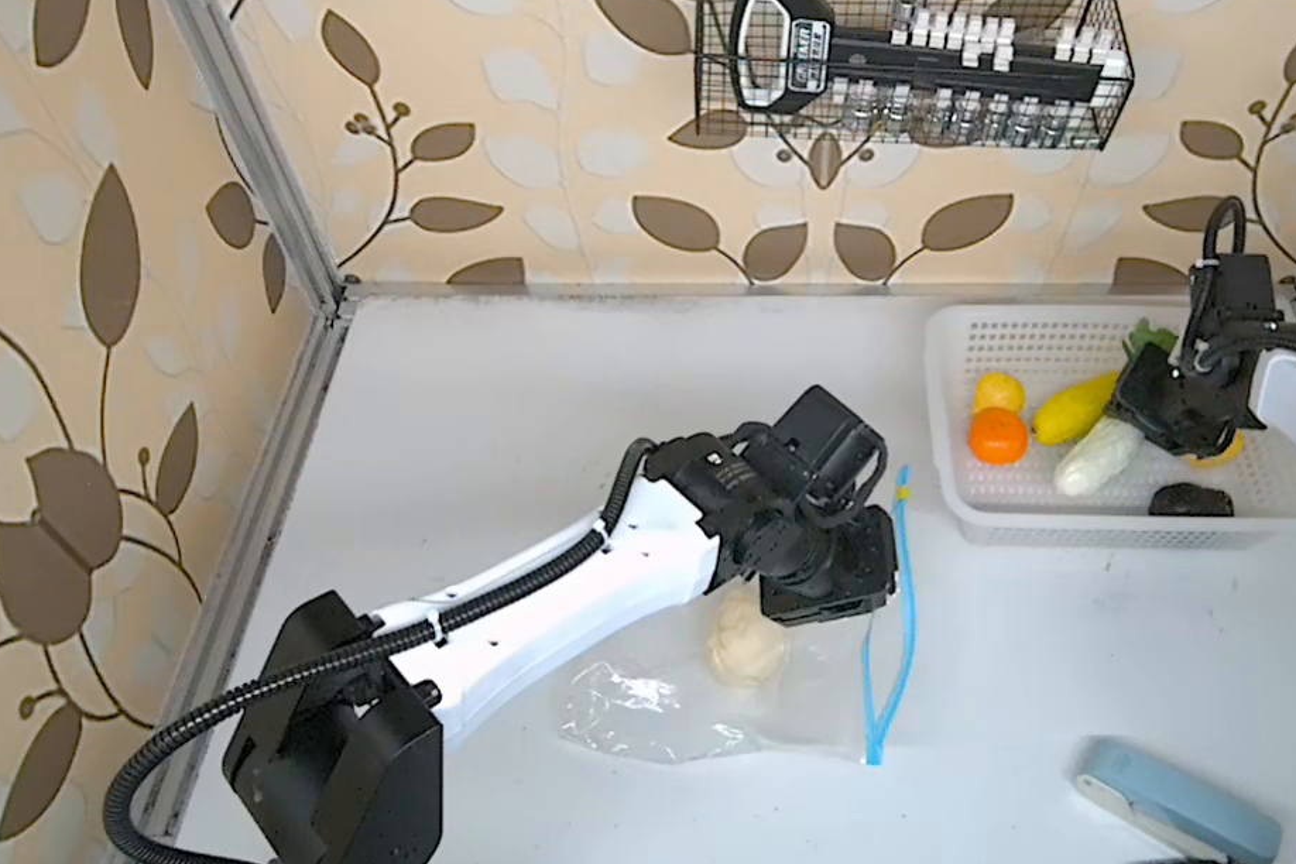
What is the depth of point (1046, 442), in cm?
107.5
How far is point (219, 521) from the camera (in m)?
1.069
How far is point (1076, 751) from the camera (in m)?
0.887
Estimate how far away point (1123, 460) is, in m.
0.969
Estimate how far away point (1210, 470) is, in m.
1.041
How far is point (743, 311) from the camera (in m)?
1.224
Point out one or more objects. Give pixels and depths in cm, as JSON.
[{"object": "clear zip bag blue zipper", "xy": [730, 674], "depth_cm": 89.3}, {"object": "beige potato toy", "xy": [747, 648], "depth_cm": 88.4}, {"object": "dark eggplant toy", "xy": [1179, 499], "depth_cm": 98.3}, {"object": "black tool in wire basket", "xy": [788, 52], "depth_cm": 85.9}, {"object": "orange toy fruit", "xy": [996, 435], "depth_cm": 105.0}, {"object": "small yellow lemon toy", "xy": [997, 390], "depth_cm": 107.8}]
